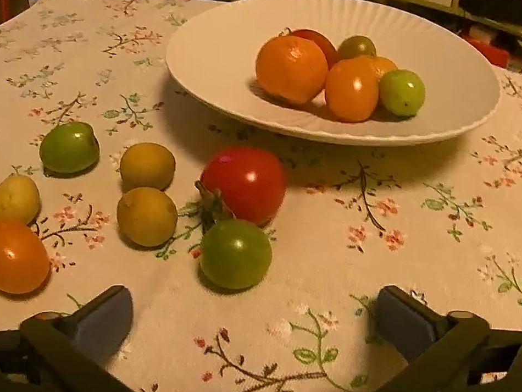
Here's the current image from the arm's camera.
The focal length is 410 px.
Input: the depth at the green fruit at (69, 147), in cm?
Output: Depth: 20.2 centimeters.
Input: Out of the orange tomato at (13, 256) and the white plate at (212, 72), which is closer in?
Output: The orange tomato sits closer.
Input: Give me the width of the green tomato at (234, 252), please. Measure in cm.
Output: roughly 2.7 centimeters
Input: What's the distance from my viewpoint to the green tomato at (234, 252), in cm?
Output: 14.8 centimeters from the camera.
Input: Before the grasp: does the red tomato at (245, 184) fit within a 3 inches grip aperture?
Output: yes
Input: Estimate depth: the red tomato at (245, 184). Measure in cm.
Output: Close to 16.6 centimeters.
